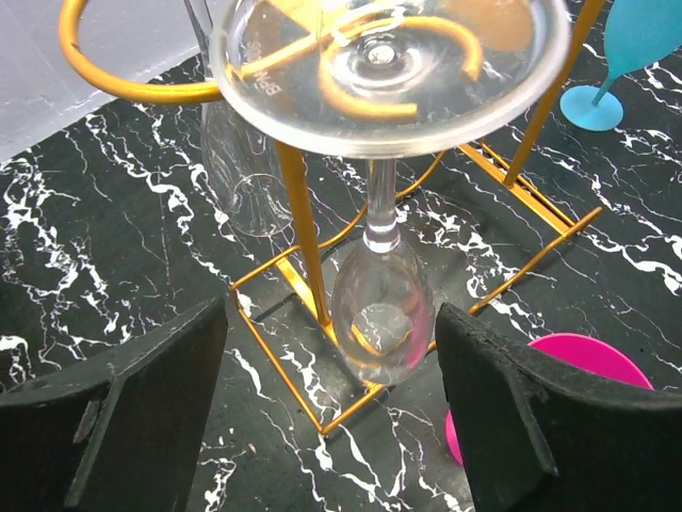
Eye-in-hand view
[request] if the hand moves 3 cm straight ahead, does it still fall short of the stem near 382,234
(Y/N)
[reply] N.
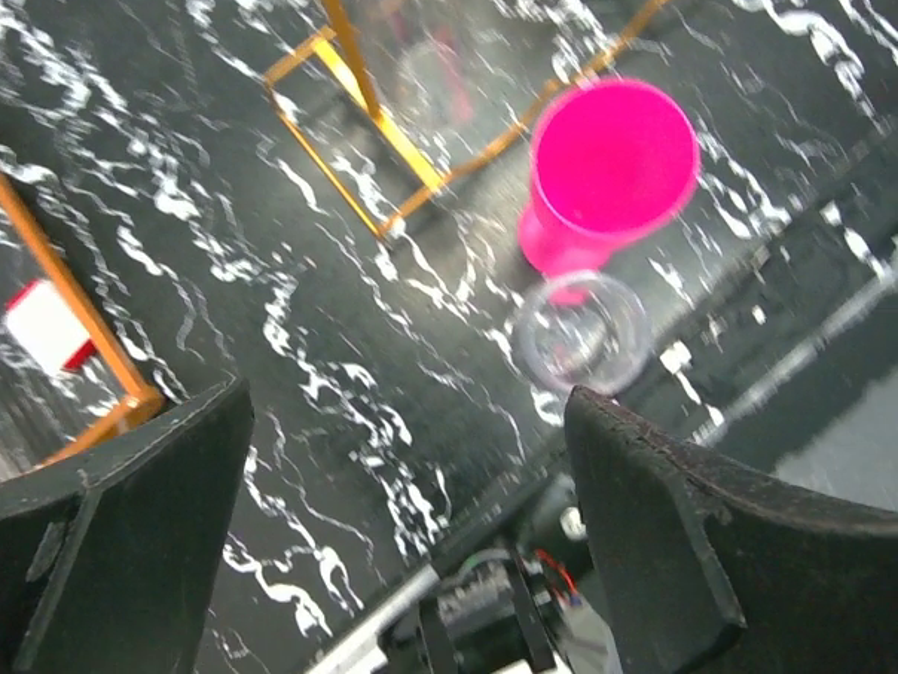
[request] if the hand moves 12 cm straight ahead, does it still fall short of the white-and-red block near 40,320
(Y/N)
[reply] Y.
